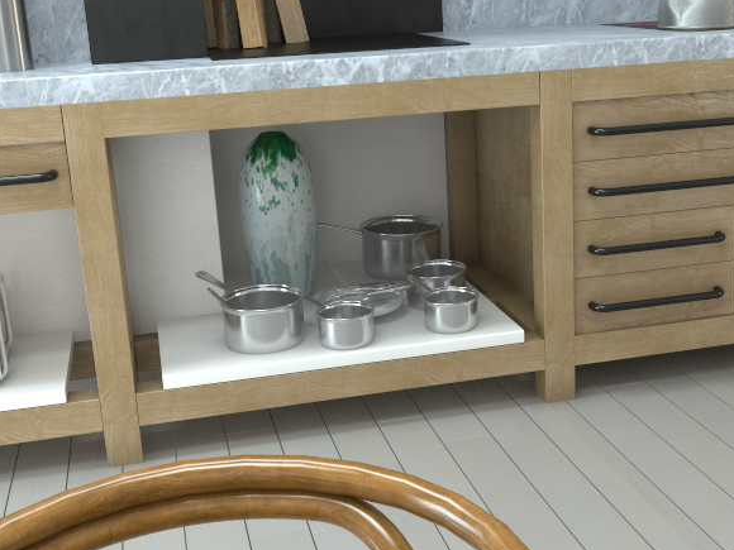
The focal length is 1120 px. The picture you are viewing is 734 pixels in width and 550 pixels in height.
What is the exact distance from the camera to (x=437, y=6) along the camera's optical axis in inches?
141

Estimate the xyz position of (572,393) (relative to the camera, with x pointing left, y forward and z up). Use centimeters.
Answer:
(-57, 305, -33)

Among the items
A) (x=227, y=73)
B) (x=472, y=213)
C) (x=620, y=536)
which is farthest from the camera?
(x=472, y=213)

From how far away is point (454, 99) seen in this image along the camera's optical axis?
2783 mm

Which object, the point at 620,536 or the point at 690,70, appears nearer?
the point at 620,536

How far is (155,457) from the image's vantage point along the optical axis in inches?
113

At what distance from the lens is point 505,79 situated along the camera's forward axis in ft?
9.18

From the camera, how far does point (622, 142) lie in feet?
9.56

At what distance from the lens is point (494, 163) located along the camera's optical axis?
11.6 feet

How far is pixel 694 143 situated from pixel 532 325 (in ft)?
2.19

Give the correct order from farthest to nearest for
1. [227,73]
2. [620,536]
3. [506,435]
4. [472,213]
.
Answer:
[472,213], [506,435], [227,73], [620,536]

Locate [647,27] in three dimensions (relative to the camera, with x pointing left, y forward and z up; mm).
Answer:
(-833, 3290, 738)

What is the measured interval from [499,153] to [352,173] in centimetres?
53

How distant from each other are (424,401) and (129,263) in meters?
0.92

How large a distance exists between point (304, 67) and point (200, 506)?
70.5 inches

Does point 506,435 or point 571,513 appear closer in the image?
point 571,513

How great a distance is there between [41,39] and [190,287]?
2.58ft

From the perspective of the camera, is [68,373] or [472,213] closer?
[68,373]

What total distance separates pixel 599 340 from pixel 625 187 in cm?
43

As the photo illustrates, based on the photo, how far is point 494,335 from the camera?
2.96 m

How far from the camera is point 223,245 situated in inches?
147

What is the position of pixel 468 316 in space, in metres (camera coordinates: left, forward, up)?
(-0.27, 2.98, -0.11)

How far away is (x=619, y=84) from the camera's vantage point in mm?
2860
